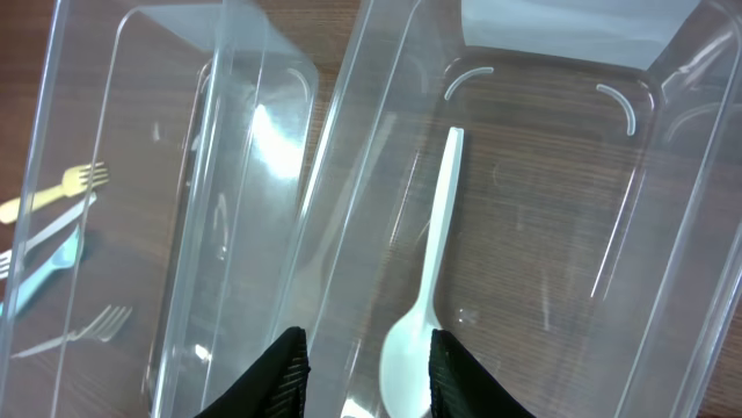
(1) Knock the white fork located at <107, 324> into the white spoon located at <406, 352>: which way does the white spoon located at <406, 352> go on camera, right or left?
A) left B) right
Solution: B
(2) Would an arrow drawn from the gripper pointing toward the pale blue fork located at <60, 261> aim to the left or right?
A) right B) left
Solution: B
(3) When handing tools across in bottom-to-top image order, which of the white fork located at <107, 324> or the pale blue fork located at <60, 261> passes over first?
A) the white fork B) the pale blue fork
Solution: A
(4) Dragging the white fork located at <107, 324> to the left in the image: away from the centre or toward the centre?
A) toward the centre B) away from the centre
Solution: B
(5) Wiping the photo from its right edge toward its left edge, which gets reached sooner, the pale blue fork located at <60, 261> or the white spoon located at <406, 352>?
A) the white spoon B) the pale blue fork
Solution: A
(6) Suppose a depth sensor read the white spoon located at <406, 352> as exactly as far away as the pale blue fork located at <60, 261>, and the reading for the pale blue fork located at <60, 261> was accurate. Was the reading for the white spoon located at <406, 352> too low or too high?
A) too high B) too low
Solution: A
